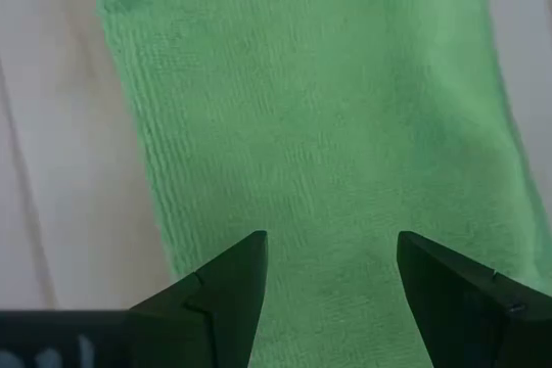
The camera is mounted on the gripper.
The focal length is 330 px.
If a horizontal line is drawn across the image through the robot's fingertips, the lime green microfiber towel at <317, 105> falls above it.
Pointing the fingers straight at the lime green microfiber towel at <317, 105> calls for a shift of 0.005 metres left and 0.040 metres up.
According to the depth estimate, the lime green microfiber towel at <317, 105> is 0.128 metres from the camera.
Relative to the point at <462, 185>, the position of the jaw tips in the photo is lower.
